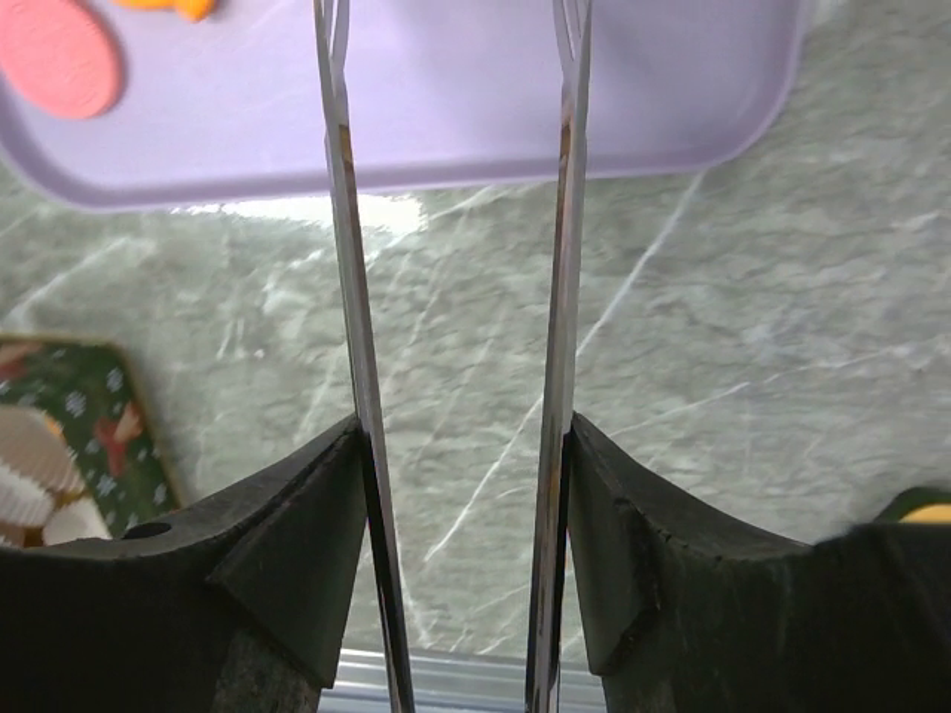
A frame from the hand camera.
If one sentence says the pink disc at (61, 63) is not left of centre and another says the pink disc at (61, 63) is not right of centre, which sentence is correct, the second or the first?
The second
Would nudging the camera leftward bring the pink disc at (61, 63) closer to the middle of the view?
Yes
